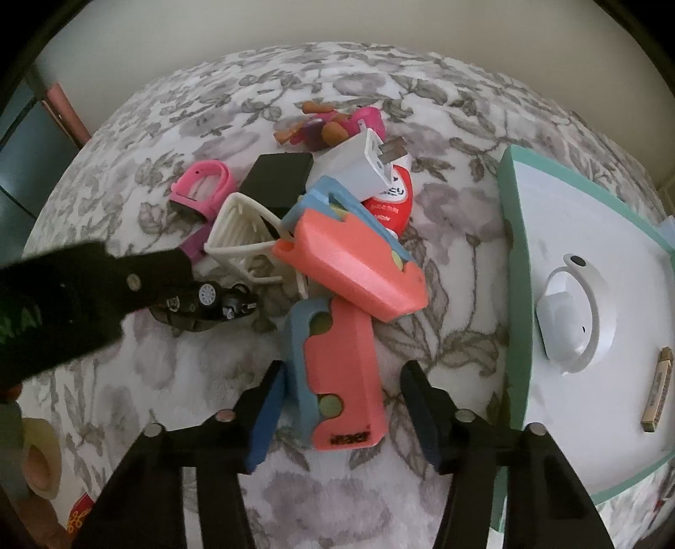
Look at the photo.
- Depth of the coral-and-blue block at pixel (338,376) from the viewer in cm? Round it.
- I'd estimate 10 centimetres.
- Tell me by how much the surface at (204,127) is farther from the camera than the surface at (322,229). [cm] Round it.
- The surface at (204,127) is farther by 12 centimetres.
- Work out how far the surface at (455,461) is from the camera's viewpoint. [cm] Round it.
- The camera is 6 centimetres from the surface at (455,461).
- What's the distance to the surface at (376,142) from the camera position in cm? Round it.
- I'd say 13 centimetres.
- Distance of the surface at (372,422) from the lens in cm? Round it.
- It's roughly 10 centimetres from the lens.
